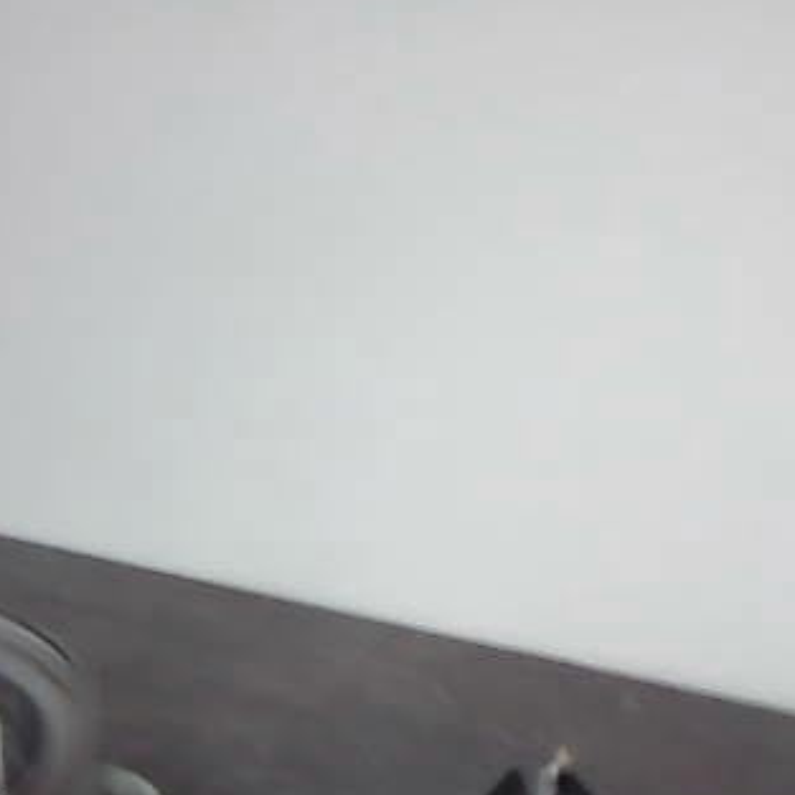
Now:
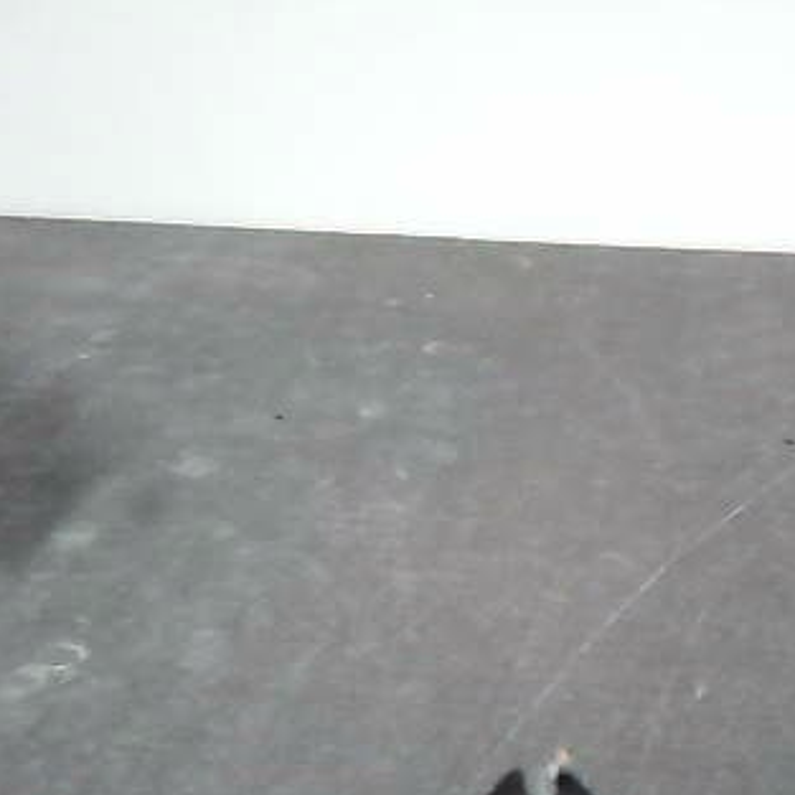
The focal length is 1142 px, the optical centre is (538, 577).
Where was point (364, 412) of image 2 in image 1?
out of view
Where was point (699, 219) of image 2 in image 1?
[794, 686]
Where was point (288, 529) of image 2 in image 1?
out of view
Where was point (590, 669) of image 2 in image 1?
out of view
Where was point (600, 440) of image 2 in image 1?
out of view
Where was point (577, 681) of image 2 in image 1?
out of view
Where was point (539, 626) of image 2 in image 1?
out of view
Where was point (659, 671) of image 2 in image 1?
out of view
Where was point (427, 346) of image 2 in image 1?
out of view
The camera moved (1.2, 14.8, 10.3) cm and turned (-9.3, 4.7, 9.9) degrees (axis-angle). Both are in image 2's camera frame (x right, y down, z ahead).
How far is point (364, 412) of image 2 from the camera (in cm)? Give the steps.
In image 1: out of view, so can't triangulate
Estimated depth ~ 51.3 cm
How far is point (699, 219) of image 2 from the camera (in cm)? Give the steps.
In image 1: (794, 686)
Lens distortion: small
With the camera's turn undone = (794, 686) rotated by (9.3, -4.7, -9.9) degrees = (696, 464)
Shift in y = 464 - 219 = 245 px
Pixels from centre = 464 - 577 = -113 px
Depth = (focal length * move down - pixels from centre * move ahead) / shift = (1142 * 14.8 - (-113) * 10.3) / 245 = (16901.6 - (-1163.9)) / 245 = 18065.5 / 245 = 73.7 cm
